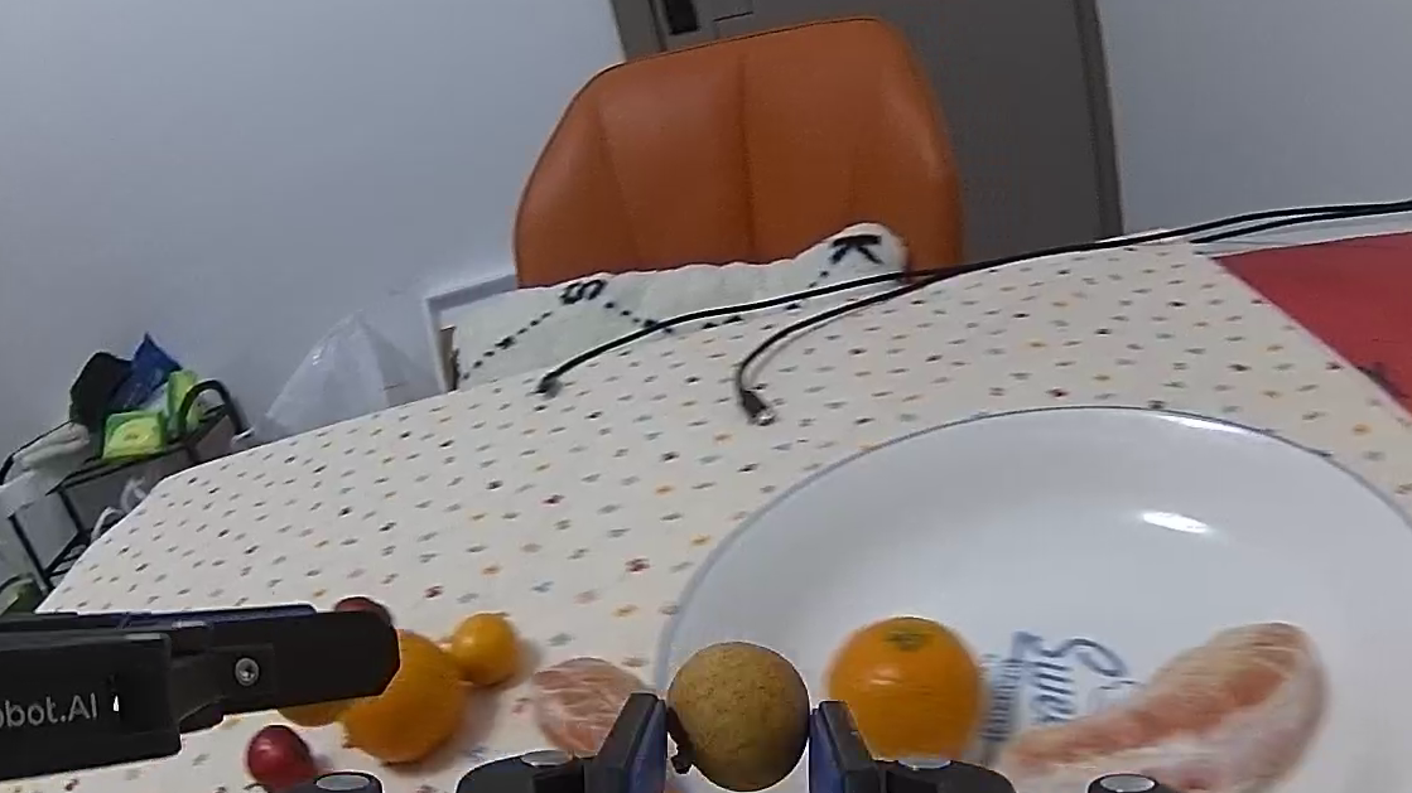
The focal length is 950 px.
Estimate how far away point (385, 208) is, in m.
1.677
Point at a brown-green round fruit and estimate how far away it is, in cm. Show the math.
Position in the image: (733, 699)
Edges: (738, 642), (738, 791)
Size in the image = 791 - 642 = 149 px
Real size ~ 2.2 cm
Depth = focal length * real size / size in the image = 950 * 2.2 / 149 = 14.0 cm
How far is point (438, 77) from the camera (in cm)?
156.7
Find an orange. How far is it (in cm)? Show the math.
Position in the image: (909, 682)
Edges: (828, 689), (981, 685)
Size in the image = sqrt((981 - 828)**2 + (689 - 685)**2) = 153 px
Real size ~ 3.7 cm
Depth = focal length * real size / size in the image = 950 * 3.7 / 153 = 23.0 cm
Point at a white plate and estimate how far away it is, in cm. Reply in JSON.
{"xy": [1119, 533], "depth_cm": 27.9}
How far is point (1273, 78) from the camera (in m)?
1.040
